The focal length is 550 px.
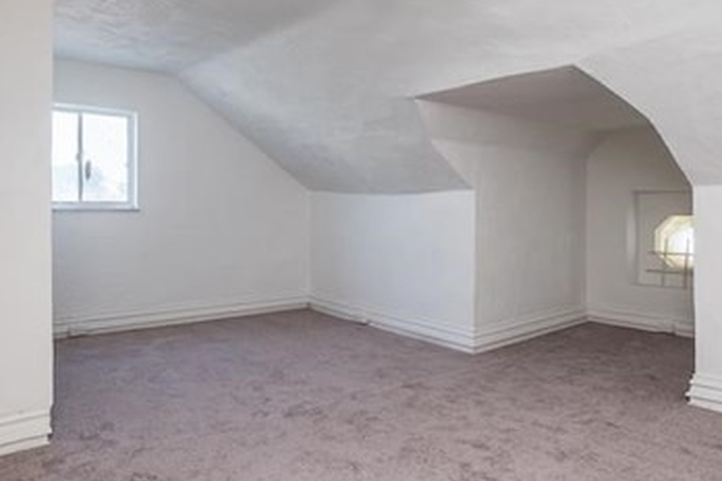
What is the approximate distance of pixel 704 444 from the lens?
241cm

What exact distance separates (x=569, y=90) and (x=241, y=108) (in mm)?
2730

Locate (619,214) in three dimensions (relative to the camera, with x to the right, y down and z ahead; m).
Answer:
(2.31, -0.24, 4.86)

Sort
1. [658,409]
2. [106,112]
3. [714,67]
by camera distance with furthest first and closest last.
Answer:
[106,112] → [658,409] → [714,67]

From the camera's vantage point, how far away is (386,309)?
15.5 ft

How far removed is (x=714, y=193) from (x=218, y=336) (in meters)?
3.57

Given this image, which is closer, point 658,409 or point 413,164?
point 658,409

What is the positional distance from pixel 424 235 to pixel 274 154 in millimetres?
1866

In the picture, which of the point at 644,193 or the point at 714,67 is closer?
the point at 714,67

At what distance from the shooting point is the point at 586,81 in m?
2.99

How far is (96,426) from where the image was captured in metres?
2.66

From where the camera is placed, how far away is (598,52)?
2.49 meters

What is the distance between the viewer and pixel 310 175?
537 centimetres

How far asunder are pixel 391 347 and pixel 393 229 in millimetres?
1078

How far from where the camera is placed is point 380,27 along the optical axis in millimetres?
2963

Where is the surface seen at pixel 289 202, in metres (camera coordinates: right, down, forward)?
(-0.74, -0.42, 5.70)

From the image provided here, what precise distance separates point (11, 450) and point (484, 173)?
10.6 ft

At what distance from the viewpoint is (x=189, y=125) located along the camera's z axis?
5042mm

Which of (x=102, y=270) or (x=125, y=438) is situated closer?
(x=125, y=438)

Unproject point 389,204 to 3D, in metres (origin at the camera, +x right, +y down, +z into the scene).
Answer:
(0.25, -0.33, 4.73)

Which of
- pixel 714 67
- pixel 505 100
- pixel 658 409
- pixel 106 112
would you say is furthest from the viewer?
pixel 106 112

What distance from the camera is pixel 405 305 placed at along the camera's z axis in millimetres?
4539

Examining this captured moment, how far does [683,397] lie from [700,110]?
1533 millimetres
